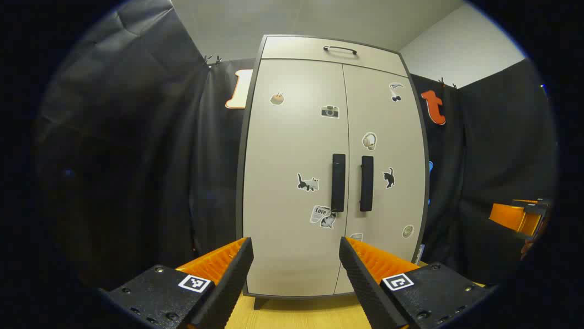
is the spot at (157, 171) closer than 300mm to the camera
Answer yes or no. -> no
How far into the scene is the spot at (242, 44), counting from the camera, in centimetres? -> roughly 148.5cm
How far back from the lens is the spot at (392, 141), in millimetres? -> roughly 405mm
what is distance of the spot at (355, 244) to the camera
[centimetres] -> roughly 12.7cm
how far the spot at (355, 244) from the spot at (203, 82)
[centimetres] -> roughly 109.8cm
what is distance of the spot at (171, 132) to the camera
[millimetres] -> roughly 630mm
